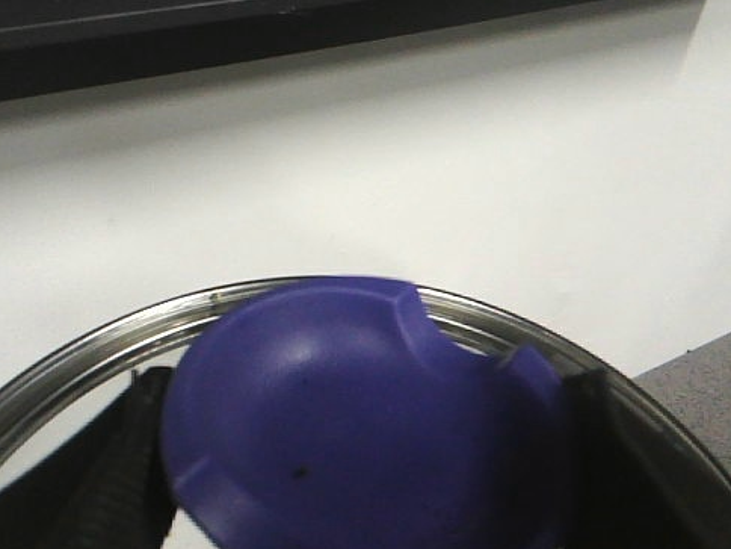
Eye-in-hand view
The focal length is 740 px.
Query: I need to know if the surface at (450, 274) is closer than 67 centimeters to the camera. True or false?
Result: True
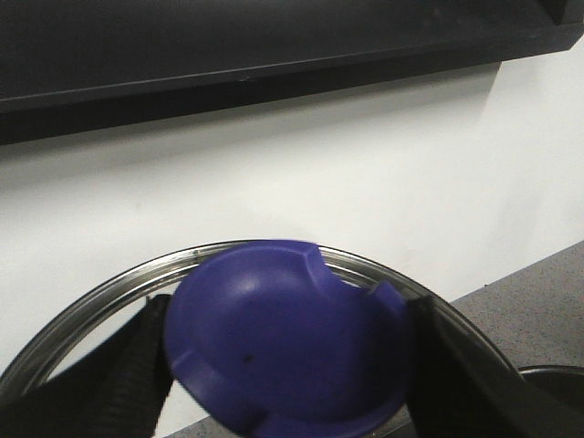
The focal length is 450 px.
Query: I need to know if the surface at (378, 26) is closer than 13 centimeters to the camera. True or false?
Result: False
